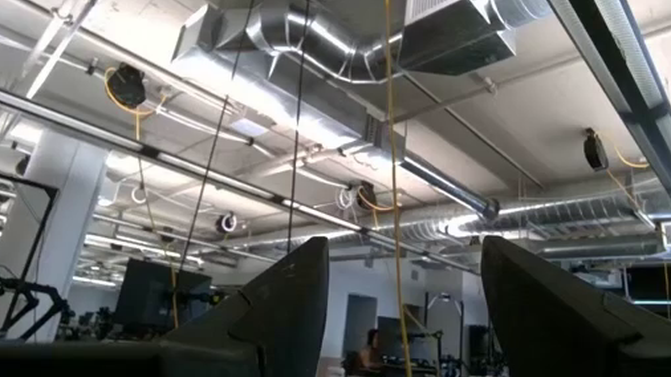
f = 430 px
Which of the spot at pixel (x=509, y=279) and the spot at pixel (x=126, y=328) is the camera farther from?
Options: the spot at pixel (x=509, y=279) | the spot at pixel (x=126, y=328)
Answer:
the spot at pixel (x=126, y=328)
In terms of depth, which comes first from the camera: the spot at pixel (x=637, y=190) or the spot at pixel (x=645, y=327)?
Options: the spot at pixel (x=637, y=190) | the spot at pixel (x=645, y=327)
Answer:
the spot at pixel (x=645, y=327)
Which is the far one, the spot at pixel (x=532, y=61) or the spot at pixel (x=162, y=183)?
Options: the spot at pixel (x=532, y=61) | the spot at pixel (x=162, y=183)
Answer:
the spot at pixel (x=162, y=183)
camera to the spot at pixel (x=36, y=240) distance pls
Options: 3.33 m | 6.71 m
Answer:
3.33 m
